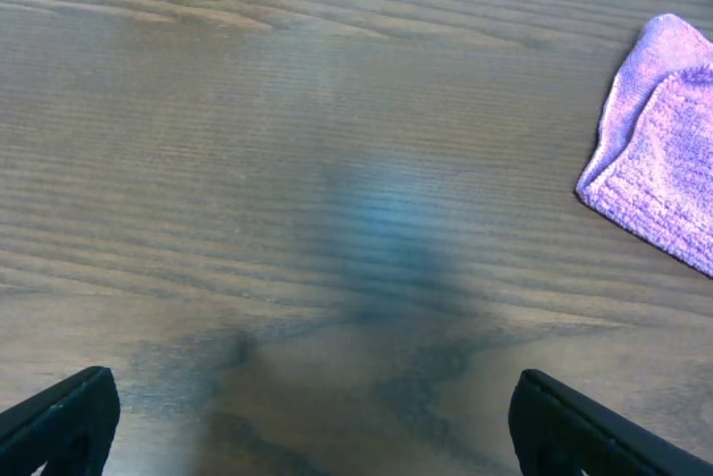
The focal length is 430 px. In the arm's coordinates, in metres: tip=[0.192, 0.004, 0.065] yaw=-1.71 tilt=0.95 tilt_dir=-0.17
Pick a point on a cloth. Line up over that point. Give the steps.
Cloth: pixel (655, 179)
Where the gripper would land: (297, 424)
Offset right in the image ≈ 0.186 m
Offset up in the image ≈ 0.121 m
Image right, in the arm's axes = (cos(yaw), sin(yaw)) = (cos(-1.71), sin(-1.71)) = (-0.139, -0.990)
Image up, in the arm's axes = (-sin(yaw), cos(yaw)) = (0.990, -0.139)
Move = offset right × image right + offset up × image up = 0.186 × (-0.139, -0.990) + 0.121 × (0.990, -0.139) = (0.094, -0.201) m
Target = tip + move = (0.192, 0.004) + (0.094, -0.201) = (0.286, -0.197) m
Distance to move = √(0.094² + (-0.201)²) = 0.222 m
Lined up to begin with (within 0.02 m)? 0.222 ≥ 0.02, so no
